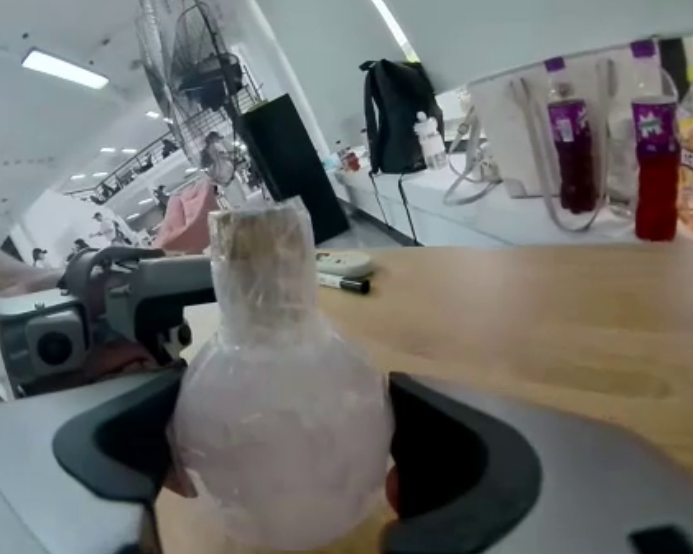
### Looking at this photo, is the surface at (275, 332) or the surface at (415, 285) farther from where the picture was taken?
The surface at (415, 285).

### How far away from the viewer does the surface at (208, 78) sit?
~0.615 meters.

### For the log: distance between the surface at (275, 332) and the surface at (208, 78)?
~0.991 meters.

### Straight-line distance, the surface at (390, 342) to the surface at (415, 285)?
~0.083 meters.

### Determine the distance from the surface at (343, 97) to the surface at (132, 114).
~4.224 meters.

